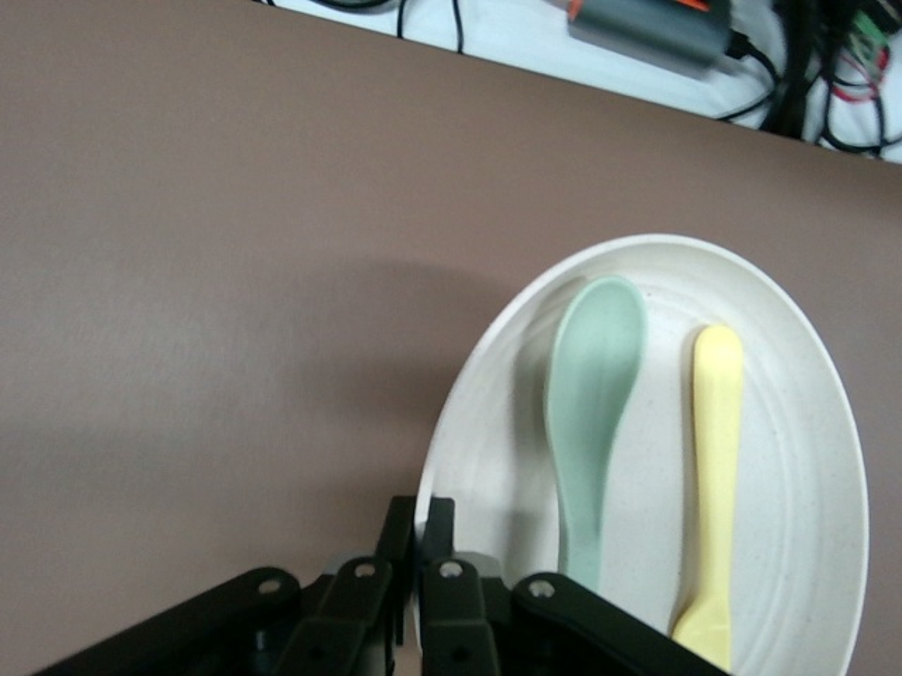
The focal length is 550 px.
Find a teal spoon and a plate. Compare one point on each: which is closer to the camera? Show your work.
Teal spoon: at (599, 344), depth ≈ 17.4 cm
Plate: at (799, 538), depth ≈ 20.4 cm
Compare the depths: 17.4 < 20.4
Answer: teal spoon
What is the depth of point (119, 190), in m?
0.280
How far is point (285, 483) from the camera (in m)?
0.284
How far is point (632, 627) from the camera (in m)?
0.099
